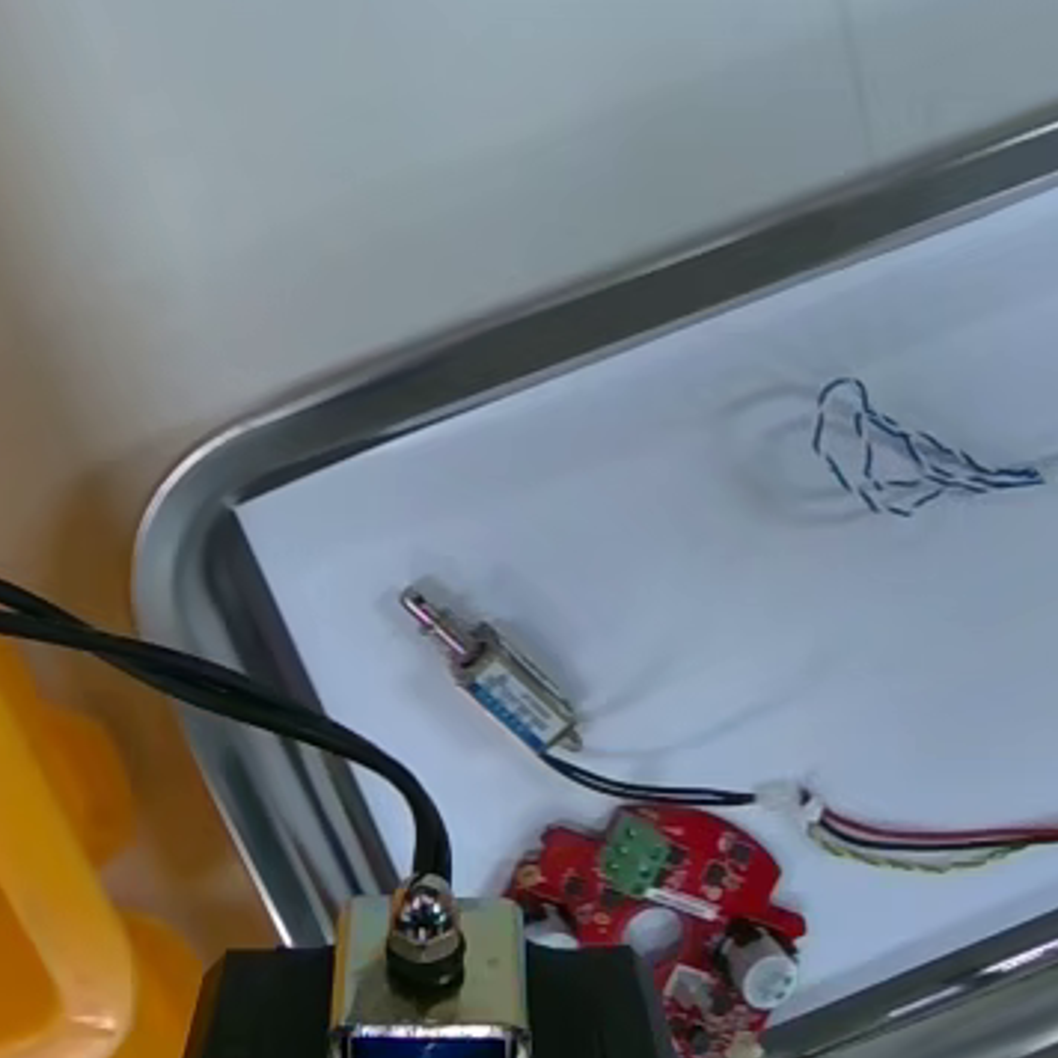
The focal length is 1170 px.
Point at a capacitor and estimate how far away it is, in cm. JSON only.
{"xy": [762, 973], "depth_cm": 30.2}
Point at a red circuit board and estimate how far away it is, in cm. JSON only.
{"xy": [717, 881], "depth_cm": 31.4}
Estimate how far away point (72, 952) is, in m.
0.219
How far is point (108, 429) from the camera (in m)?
0.260
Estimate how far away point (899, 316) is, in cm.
28.0
